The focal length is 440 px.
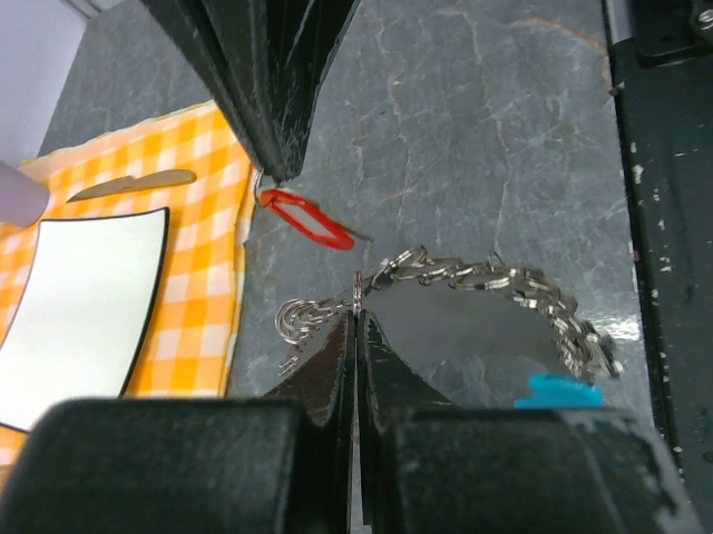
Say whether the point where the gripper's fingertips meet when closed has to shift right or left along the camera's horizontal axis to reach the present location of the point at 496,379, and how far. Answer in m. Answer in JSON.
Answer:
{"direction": "right", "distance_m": 0.078}

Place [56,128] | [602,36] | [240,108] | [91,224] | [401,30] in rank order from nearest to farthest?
[240,108] < [602,36] < [401,30] < [91,224] < [56,128]

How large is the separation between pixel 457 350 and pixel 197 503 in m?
0.246

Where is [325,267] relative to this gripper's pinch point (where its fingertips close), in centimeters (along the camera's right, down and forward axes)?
(-2.6, -1.9, 17.7)

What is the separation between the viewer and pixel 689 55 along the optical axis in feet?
0.844

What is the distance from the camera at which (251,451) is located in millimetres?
31

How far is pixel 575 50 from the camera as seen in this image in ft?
0.967

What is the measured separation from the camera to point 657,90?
10.23 inches

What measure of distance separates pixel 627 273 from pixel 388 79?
236 millimetres

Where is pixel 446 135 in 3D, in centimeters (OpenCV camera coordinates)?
(6.1, -9.7, 31.8)

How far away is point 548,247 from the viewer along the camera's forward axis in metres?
0.260

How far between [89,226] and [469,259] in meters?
0.396

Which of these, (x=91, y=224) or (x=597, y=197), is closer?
(x=597, y=197)

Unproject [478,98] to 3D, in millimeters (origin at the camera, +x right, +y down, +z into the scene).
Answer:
(84, -123, 316)

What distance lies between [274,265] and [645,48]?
0.953 feet

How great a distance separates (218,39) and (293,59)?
2.2 cm

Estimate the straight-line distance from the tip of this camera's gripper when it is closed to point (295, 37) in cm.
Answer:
8.8

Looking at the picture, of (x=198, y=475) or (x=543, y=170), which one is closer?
(x=198, y=475)

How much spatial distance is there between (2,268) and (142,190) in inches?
9.50

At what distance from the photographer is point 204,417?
0.033 meters

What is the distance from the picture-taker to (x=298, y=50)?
0.116 metres

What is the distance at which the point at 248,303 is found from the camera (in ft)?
1.142

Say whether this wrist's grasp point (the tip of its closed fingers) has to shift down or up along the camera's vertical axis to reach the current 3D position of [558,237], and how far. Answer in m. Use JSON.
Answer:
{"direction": "up", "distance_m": 0.037}

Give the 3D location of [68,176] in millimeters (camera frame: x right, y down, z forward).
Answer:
(-368, -115, 540)

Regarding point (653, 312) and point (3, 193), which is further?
point (3, 193)

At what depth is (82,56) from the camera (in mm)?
654

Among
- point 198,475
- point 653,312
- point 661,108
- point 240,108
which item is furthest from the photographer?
point 661,108
